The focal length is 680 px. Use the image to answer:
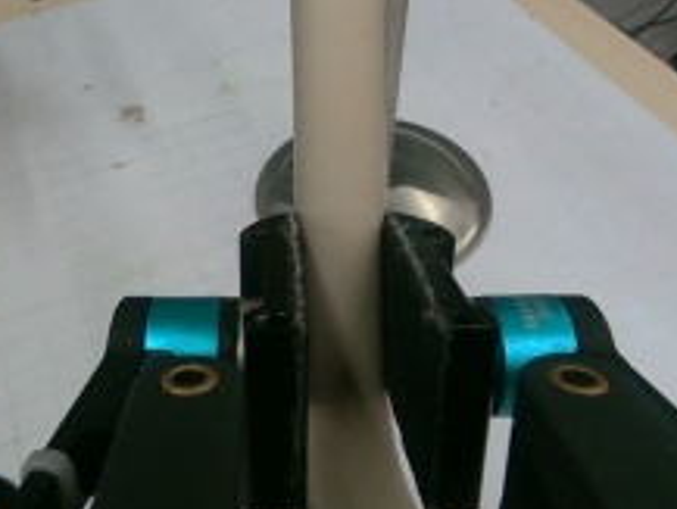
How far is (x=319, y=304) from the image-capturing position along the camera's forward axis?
0.100m

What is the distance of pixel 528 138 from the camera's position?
0.478m

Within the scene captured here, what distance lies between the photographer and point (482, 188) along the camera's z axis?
440 mm

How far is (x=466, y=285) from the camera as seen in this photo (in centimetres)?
39.6

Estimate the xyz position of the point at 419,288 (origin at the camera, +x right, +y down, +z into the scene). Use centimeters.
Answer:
(1.0, 0.4, 8.4)

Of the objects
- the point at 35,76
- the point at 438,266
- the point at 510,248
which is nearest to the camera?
the point at 438,266

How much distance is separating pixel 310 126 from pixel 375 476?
5.7cm

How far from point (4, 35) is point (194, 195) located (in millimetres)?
270

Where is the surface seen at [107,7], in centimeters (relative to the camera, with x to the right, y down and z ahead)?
(-20.6, -22.0, 58.3)

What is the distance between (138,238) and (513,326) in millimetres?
363

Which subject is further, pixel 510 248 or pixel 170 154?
pixel 170 154

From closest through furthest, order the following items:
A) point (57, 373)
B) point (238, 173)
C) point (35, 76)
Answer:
1. point (57, 373)
2. point (238, 173)
3. point (35, 76)

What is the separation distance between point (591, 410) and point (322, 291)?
0.044m

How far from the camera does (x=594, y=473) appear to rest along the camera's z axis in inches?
2.22

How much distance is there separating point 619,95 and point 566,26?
0.353 ft

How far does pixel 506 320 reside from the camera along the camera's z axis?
0.079m

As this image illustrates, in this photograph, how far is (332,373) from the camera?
10.5 cm

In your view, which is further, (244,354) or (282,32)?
(282,32)

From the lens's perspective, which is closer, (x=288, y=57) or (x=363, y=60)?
(x=363, y=60)

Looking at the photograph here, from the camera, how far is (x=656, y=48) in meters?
1.691

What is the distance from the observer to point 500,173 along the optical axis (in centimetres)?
45.6

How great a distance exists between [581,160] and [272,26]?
27.0 cm

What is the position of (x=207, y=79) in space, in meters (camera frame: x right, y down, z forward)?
(-0.102, -0.135, 0.516)
